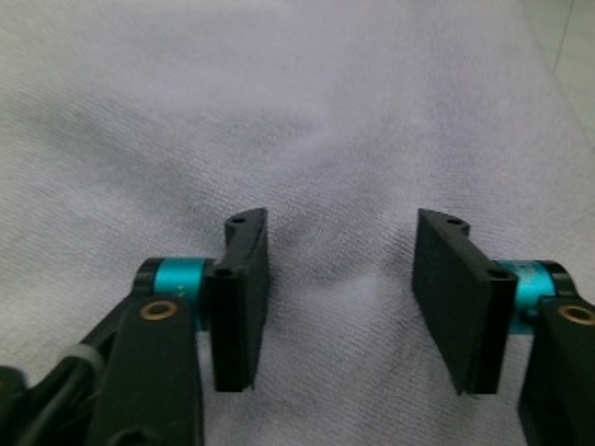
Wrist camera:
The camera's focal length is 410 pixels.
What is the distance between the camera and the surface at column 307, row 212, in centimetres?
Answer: Around 12 centimetres.
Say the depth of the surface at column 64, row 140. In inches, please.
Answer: Around 5 inches.
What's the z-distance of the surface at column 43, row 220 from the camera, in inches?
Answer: Around 4 inches.
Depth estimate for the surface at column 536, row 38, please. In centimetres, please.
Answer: Around 18 centimetres.
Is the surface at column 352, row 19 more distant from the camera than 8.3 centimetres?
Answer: Yep.
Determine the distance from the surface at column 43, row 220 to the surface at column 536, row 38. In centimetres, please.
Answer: Around 21 centimetres.
